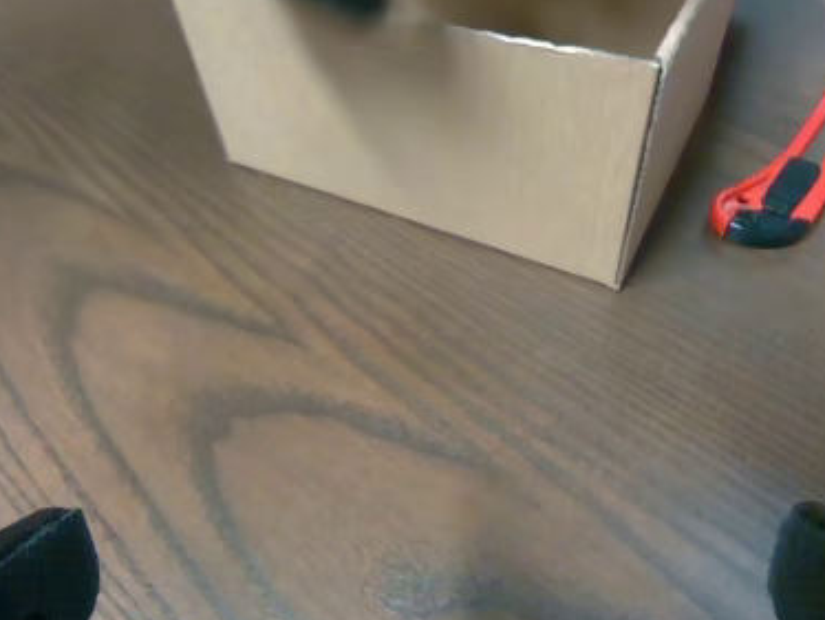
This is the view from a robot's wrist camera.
what's the x/y/z offset of the red-and-black cutter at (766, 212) from the fingertips in cm? camera axes: x right, y down, z forward
[13.5, -6.9, 18.9]
